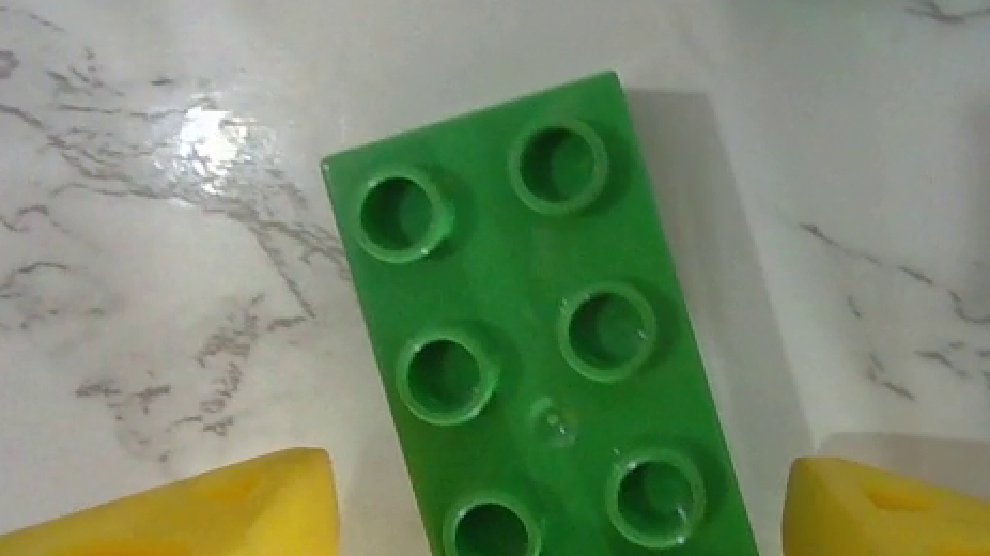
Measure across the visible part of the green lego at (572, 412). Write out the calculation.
Physical span ~ 3.0 cm
Edges: (407, 461), (703, 374)
Span in pixels = sqrt((703 - 407)**2 + (461 - 374)**2) = 309 px
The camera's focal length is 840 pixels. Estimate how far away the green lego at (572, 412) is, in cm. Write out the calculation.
Distance = focal length * physical span / span in pixels = 840 * 3.0 / 309 = 8.2 cm
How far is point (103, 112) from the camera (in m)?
0.107
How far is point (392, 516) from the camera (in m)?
0.104
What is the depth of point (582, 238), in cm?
8.0
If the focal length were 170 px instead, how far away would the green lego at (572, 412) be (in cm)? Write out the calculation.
Distance = focal length * physical span / span in pixels = 170 * 3.0 / 309 = 1.7 cm
